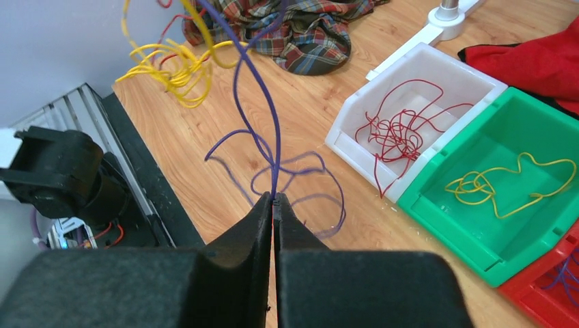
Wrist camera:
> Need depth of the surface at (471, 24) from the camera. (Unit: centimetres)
about 49.8 cm
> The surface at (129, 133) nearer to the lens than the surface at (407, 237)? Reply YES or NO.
NO
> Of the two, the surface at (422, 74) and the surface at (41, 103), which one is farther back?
the surface at (41, 103)
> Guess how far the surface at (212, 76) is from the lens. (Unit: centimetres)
about 53.2 cm
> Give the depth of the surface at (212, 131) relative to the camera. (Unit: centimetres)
about 47.1 cm
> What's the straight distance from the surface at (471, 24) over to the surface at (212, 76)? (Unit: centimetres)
about 46.1 cm
